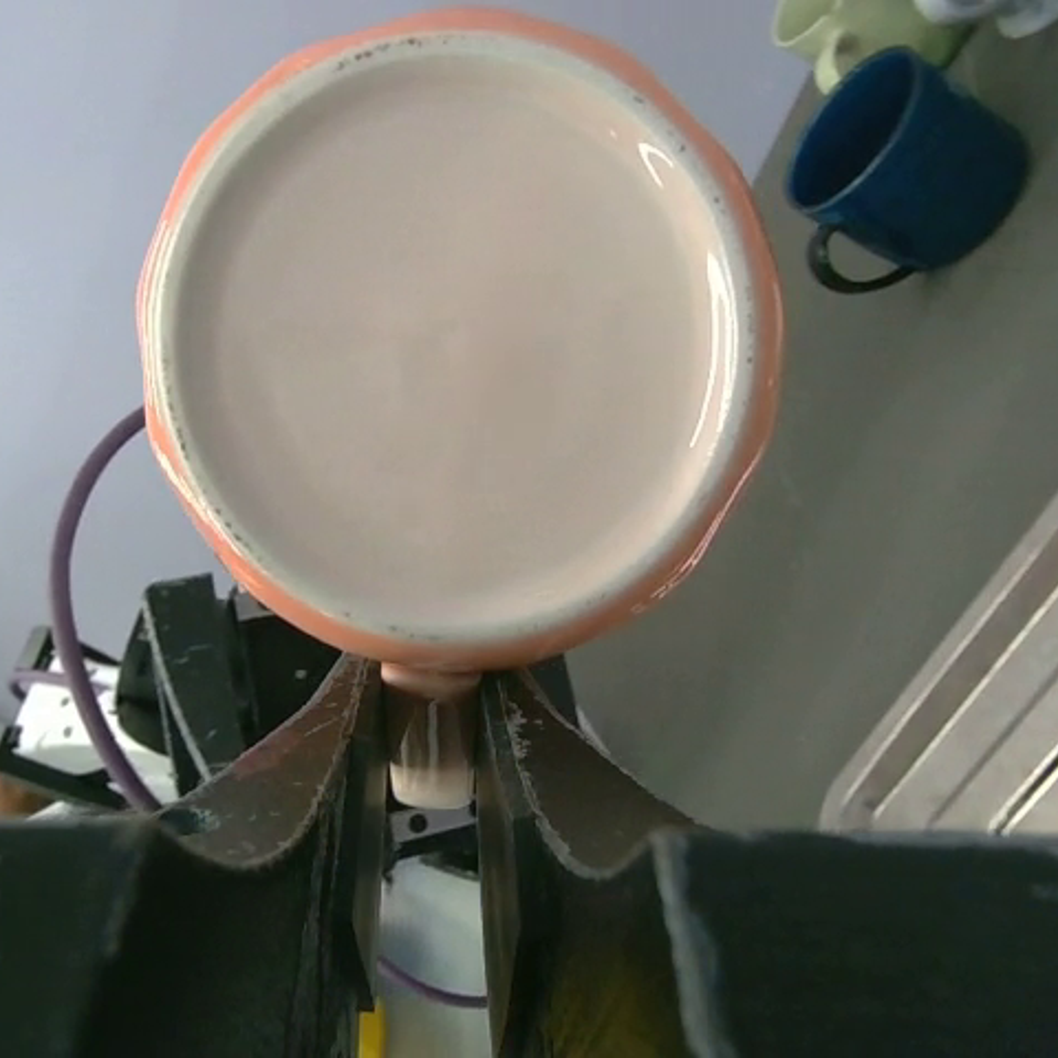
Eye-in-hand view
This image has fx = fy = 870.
Taking horizontal pixel position as a number rising toward the right, does the blue mug located at 909,166 score lower than the salmon-pink mug located at 457,296? Format: JSON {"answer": "no"}
Suppose someone exchanges the positions of the salmon-pink mug located at 457,296 and the blue mug located at 909,166; where would the blue mug located at 909,166 sit relative to the salmon-pink mug located at 457,296 in the photo, right or left? Format: JSON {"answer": "left"}
